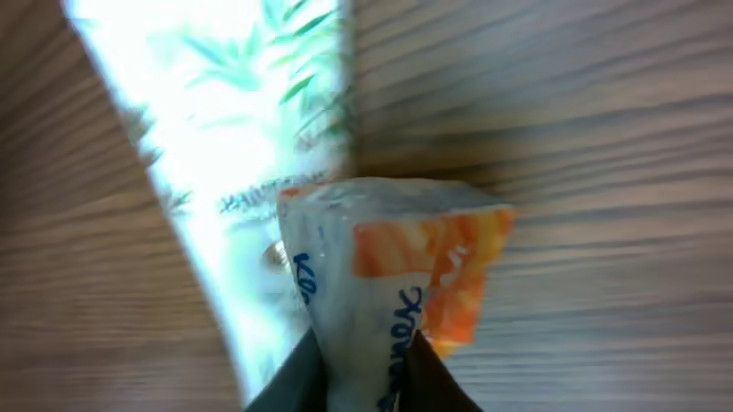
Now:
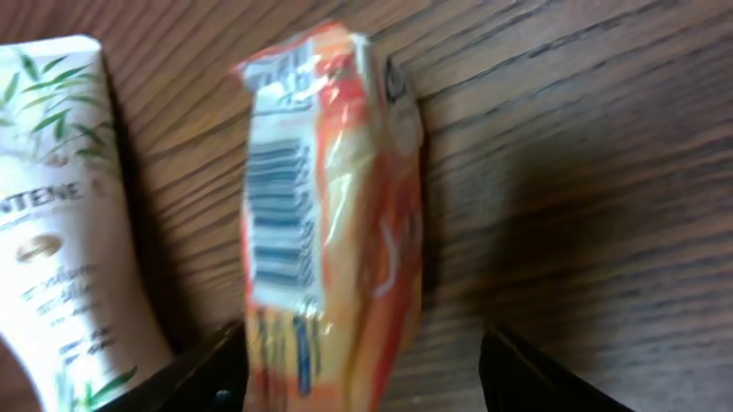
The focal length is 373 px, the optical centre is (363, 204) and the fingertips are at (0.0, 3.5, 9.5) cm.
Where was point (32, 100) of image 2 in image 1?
[276, 58]
